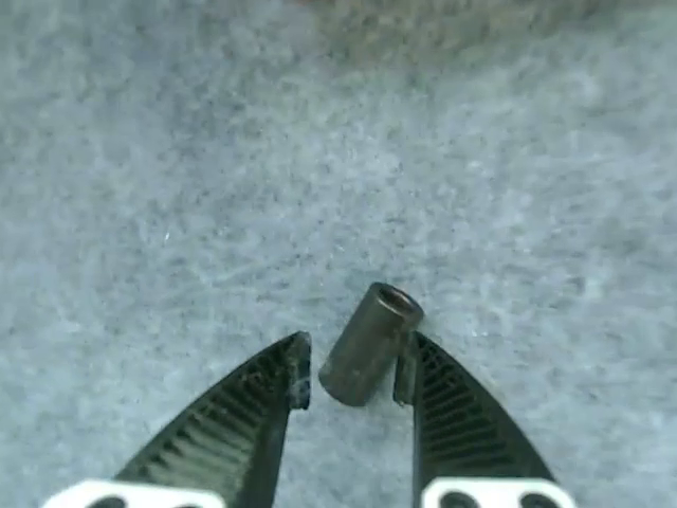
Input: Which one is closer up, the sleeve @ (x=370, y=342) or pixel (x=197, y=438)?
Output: That's pixel (x=197, y=438).
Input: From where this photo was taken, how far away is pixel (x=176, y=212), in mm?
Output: It's roughly 170 mm from the lens.
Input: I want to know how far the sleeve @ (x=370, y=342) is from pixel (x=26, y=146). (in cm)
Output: Close to 16.2 cm.
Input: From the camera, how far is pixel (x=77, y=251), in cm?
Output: Around 19.0 cm.
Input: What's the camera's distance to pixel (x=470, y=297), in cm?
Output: I'd say 13.8 cm.
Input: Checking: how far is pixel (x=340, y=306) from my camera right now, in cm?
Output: Estimated at 15.3 cm.
